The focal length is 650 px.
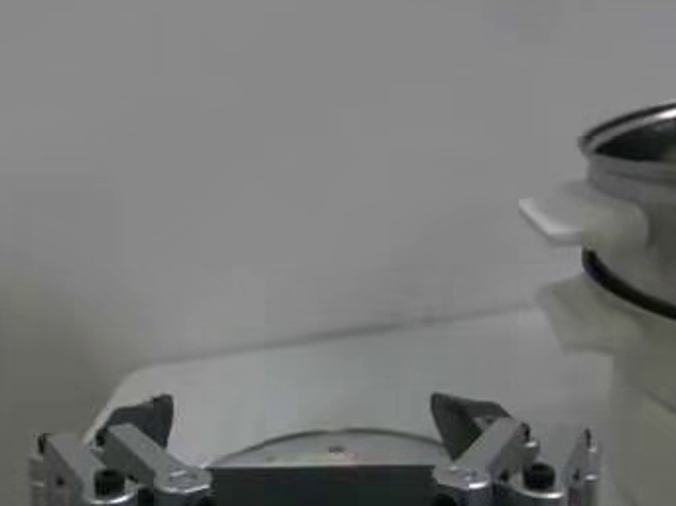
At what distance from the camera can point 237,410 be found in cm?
60.1

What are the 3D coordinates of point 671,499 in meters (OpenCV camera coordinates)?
(0.174, 0.130, 0.358)

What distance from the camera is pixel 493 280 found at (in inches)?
28.32

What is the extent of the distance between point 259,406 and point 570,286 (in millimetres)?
318

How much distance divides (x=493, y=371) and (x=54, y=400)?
1.700ft

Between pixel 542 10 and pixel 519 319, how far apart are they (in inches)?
12.14

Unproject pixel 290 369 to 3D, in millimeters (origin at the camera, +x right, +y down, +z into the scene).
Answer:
(-50, 120, 669)

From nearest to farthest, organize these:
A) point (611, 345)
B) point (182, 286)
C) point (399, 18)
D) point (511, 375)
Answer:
point (611, 345), point (511, 375), point (399, 18), point (182, 286)

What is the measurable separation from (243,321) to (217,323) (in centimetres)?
3.0

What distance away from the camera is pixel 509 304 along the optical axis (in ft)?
2.384

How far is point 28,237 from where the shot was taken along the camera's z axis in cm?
70.6

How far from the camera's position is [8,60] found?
0.655 m

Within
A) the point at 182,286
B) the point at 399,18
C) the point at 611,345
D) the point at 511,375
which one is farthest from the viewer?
the point at 182,286

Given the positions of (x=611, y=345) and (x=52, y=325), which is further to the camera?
(x=52, y=325)

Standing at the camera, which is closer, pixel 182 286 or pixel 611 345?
pixel 611 345

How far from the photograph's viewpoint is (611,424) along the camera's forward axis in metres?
0.425

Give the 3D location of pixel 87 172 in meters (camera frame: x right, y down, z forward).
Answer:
(-0.275, -0.089, 0.687)

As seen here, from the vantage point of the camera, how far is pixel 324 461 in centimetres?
49.7

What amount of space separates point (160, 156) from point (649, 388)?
20.17 inches

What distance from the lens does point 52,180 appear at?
68.9cm

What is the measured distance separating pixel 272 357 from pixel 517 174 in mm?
322

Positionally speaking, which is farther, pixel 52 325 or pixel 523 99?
pixel 52 325

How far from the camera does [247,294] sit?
724 mm
